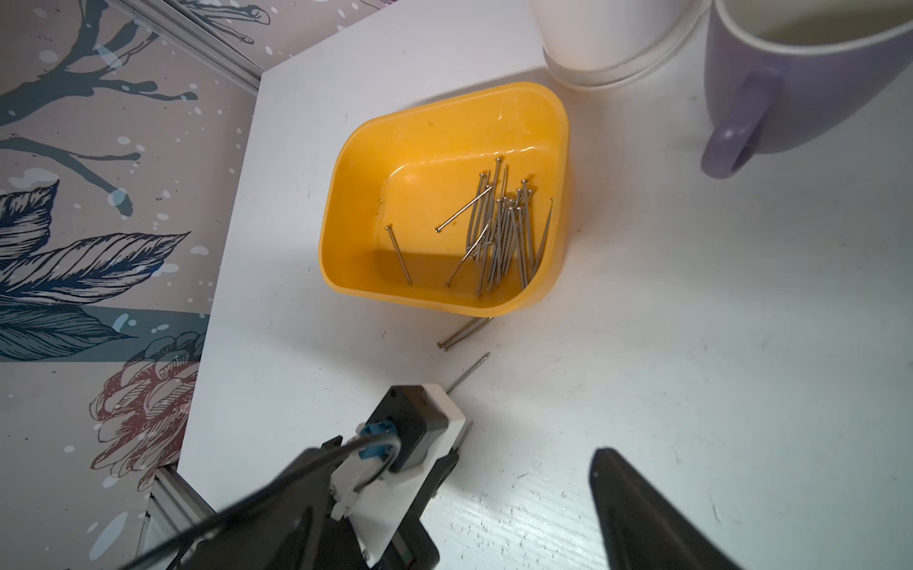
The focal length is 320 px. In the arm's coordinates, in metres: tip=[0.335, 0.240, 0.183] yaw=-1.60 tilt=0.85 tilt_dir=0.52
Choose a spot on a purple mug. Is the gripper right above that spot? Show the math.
Purple mug: pixel (790, 73)
Going straight down, the gripper lands at: (577, 405)
Offset right in the picture ≈ 0.114 m
Offset up in the picture ≈ 0.138 m
Picture right, in the arm's axes = (cos(yaw), sin(yaw)) = (cos(-1.60), sin(-1.60)) = (-0.029, -1.000)
Picture up, in the arm's axes = (-sin(yaw), cos(yaw)) = (1.000, -0.029)
Move = offset right × picture right + offset up × picture up = 0.114 × (-0.029, -1.000) + 0.138 × (1.000, -0.029) = (0.135, -0.118) m
New position = tip + move = (0.335, 0.240) + (0.135, -0.118) = (0.470, 0.122) m
Distance to move = √(0.135² + (-0.118)²) = 0.179 m
Lined up (within 0.02 m)? 0.179 ≥ 0.02, so no
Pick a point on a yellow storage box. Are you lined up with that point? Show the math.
Yellow storage box: pixel (345, 197)
Going straight down, the gripper lands at: (577, 405)
Offset right in the picture ≈ -0.214 m
Offset up in the picture ≈ 0.187 m
Picture right, in the arm's axes = (cos(yaw), sin(yaw)) = (cos(-1.60), sin(-1.60)) = (-0.029, -1.000)
Picture up, in the arm's axes = (-sin(yaw), cos(yaw)) = (1.000, -0.029)
Move = offset right × picture right + offset up × picture up = -0.214 × (-0.029, -1.000) + 0.187 × (1.000, -0.029) = (0.193, 0.209) m
New position = tip + move = (0.335, 0.240) + (0.193, 0.209) = (0.528, 0.449) m
Distance to move = √(0.193² + 0.209²) = 0.284 m
Lined up (within 0.02 m)? 0.284 ≥ 0.02, so no
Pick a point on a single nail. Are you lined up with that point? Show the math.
Single nail: pixel (470, 370)
Going straight down, the gripper lands at: (577, 405)
Offset right in the picture ≈ -0.092 m
Offset up in the picture ≈ 0.021 m
Picture right, in the arm's axes = (cos(yaw), sin(yaw)) = (cos(-1.60), sin(-1.60)) = (-0.029, -1.000)
Picture up, in the arm's axes = (-sin(yaw), cos(yaw)) = (1.000, -0.029)
Move = offset right × picture right + offset up × picture up = -0.092 × (-0.029, -1.000) + 0.021 × (1.000, -0.029) = (0.024, 0.091) m
New position = tip + move = (0.335, 0.240) + (0.024, 0.091) = (0.359, 0.331) m
Distance to move = √(0.024² + 0.091²) = 0.094 m
Lined up (within 0.02 m)? 0.094 ≥ 0.02, so no
